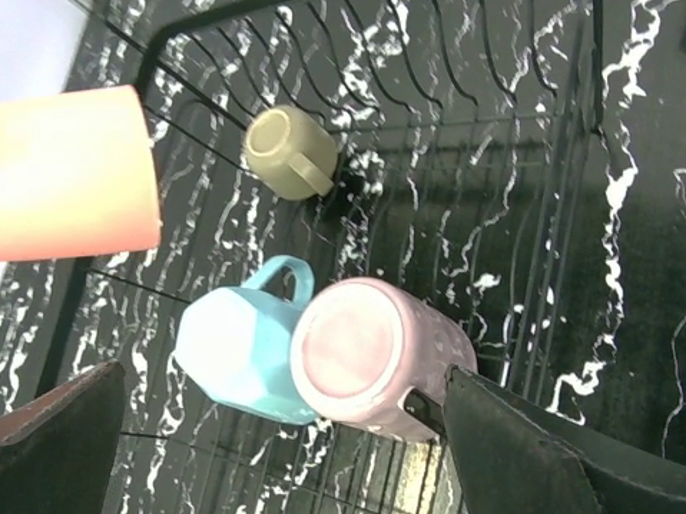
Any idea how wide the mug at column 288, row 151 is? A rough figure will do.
about 0.08 metres
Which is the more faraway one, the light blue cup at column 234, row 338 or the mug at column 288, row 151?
the mug
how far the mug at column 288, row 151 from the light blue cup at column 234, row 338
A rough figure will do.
about 0.17 metres
